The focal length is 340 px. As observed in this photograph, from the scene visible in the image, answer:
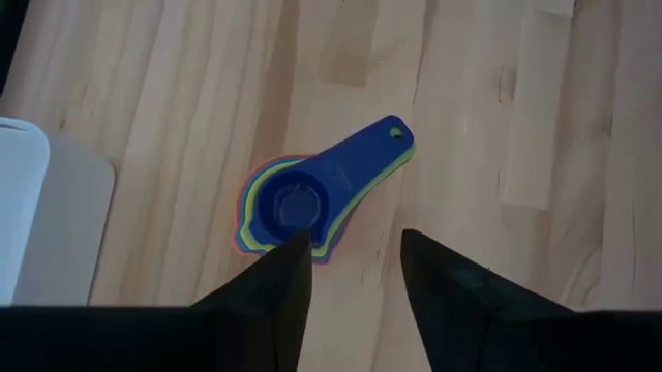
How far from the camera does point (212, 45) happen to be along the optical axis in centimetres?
32.1

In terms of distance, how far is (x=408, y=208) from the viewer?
30.0cm

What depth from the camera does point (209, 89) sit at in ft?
1.036

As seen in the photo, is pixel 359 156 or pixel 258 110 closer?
pixel 359 156

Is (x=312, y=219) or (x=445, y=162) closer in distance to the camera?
(x=312, y=219)

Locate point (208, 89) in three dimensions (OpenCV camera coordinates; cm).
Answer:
(-11.8, -9.4, 31.6)

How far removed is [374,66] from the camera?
0.316 meters

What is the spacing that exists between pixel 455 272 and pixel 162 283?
0.291 meters

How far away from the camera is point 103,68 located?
1.050 ft

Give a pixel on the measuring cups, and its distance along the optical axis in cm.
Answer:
[301, 203], 24.3 cm

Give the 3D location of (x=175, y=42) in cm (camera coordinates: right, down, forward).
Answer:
(-15.3, -14.2, 32.2)

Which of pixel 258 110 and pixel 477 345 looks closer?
pixel 477 345

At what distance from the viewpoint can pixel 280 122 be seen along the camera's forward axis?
311 millimetres

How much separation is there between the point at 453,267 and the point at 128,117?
1.098 feet

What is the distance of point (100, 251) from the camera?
0.299 metres

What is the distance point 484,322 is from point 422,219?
9.55 inches

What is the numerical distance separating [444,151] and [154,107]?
0.273m

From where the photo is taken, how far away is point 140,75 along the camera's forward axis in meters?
0.319
